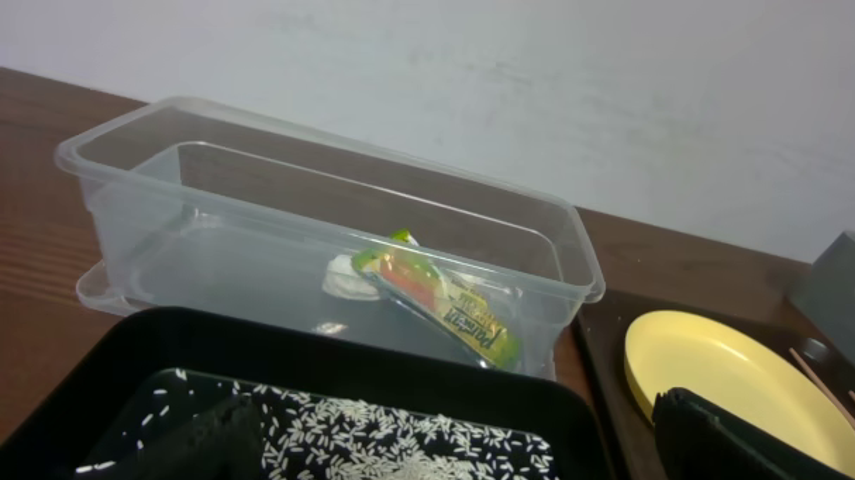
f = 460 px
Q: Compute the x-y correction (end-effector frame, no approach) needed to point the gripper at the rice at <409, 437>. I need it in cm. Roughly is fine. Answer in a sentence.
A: In its own frame, the gripper should go toward the rice at <409, 437> by 3 centimetres left and 14 centimetres down.
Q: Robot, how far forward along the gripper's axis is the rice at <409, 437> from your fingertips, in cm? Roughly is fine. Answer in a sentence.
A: Depth-wise, along the approach, the rice at <409, 437> lies in front of the fingers by 12 centimetres.
